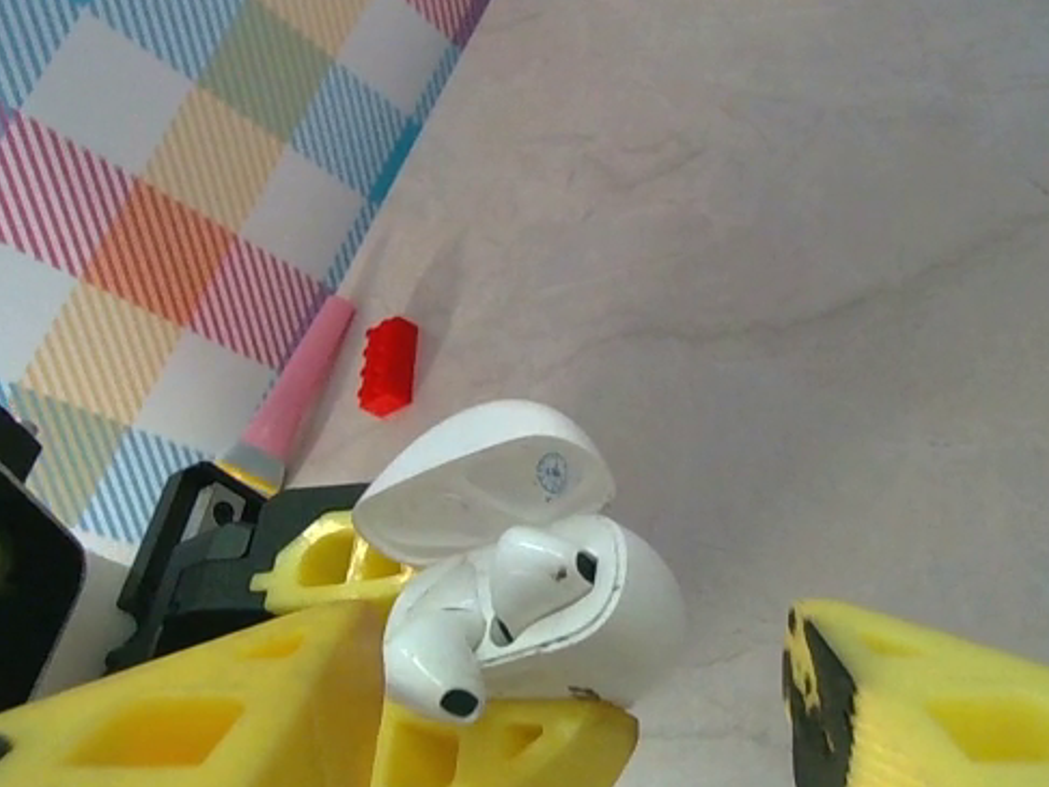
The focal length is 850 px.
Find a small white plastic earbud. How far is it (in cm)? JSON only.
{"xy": [541, 570], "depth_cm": 11.7}
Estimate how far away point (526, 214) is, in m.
0.576
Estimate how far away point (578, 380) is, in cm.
47.2
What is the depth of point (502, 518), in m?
0.134
